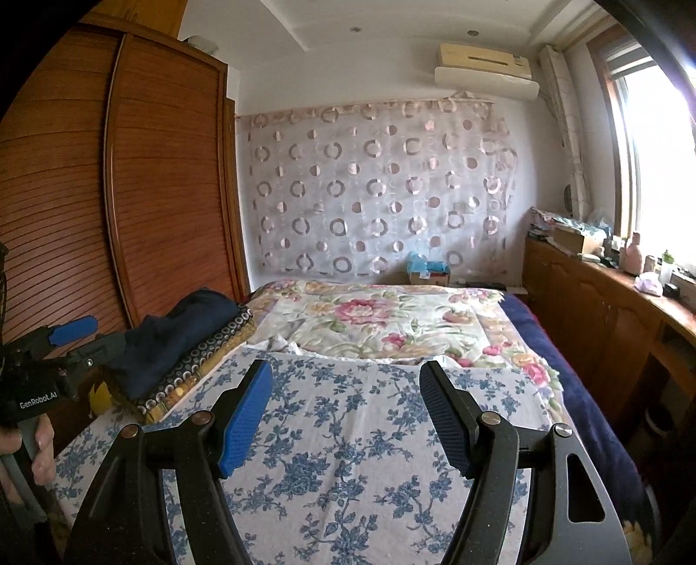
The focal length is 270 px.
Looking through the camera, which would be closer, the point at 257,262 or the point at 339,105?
the point at 339,105

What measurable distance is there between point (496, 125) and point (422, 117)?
0.62 meters

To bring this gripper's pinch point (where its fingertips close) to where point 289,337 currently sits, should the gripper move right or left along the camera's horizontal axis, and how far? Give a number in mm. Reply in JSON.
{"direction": "left", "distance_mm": 228}

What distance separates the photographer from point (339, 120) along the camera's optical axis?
5.871 ft

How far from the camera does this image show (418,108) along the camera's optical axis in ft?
5.46

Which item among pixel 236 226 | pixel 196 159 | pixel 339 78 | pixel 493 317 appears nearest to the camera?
pixel 196 159

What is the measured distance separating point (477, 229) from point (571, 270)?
33.98 inches

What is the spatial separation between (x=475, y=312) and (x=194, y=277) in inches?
49.15

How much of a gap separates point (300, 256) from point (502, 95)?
2236 mm

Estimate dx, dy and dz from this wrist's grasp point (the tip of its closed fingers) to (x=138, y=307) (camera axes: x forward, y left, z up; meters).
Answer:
(0.557, 0.690, -0.008)

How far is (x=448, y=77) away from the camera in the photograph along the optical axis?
140.3 centimetres

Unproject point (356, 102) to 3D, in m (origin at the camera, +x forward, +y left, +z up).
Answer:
(1.719, -0.071, 1.501)

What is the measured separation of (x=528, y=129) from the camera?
60.66 inches

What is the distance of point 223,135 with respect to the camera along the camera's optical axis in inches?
42.03

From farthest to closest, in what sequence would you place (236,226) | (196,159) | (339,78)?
(339,78), (236,226), (196,159)

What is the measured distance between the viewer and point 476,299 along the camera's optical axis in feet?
4.24

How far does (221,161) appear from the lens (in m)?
1.09

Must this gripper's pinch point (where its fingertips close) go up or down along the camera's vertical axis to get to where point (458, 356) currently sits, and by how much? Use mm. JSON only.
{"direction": "down", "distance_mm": 157}

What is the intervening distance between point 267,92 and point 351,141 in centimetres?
92.0

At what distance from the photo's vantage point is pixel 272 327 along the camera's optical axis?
3.631ft

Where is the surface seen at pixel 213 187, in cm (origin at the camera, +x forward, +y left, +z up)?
(107.3, 62.4, 49.8)

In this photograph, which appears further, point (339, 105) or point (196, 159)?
point (339, 105)

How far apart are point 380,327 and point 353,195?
1287 mm

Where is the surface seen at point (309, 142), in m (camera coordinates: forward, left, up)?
(1.882, 0.304, 1.203)

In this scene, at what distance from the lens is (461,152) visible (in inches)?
68.43

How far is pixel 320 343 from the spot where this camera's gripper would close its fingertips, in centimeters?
88.1

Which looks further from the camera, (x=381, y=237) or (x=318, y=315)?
(x=381, y=237)
